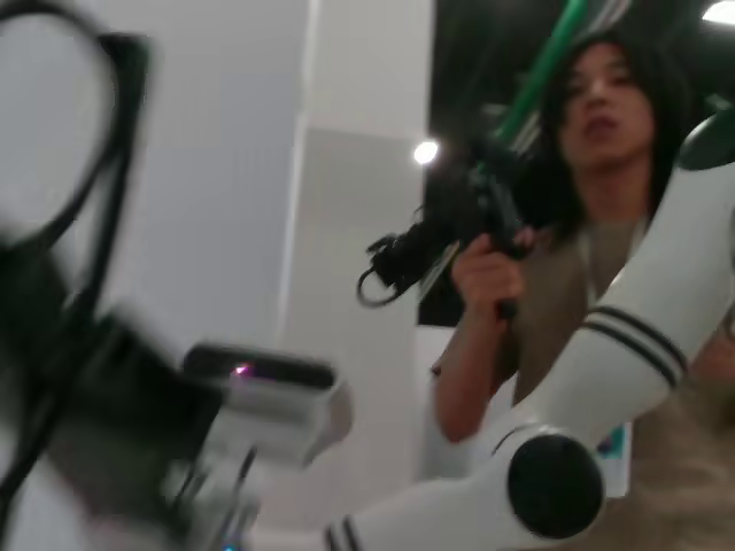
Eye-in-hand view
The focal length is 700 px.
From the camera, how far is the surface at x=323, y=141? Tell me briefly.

The camera is 2.07 metres from the surface at x=323, y=141.

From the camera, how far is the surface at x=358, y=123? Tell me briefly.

The camera is 2.10 metres from the surface at x=358, y=123.

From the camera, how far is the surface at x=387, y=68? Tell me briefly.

The camera is 2.16 metres from the surface at x=387, y=68.

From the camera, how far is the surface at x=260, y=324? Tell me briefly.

The camera is 0.76 metres from the surface at x=260, y=324.

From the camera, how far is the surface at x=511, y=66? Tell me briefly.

The camera is 4.26 metres from the surface at x=511, y=66.

